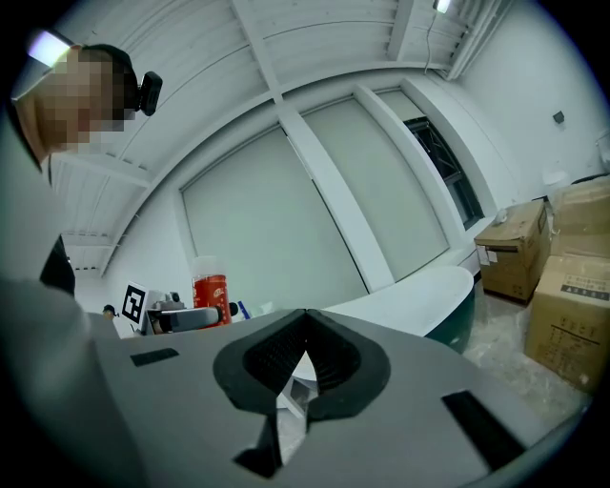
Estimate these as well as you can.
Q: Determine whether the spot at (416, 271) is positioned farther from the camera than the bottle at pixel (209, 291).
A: yes
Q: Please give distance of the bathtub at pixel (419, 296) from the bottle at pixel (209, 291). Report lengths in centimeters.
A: 137.8 centimeters
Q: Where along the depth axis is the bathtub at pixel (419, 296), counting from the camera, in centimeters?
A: 95.3 centimeters
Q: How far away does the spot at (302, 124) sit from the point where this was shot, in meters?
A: 1.249 meters
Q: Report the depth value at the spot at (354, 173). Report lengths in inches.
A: 52.0 inches
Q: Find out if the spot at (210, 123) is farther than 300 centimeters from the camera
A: no
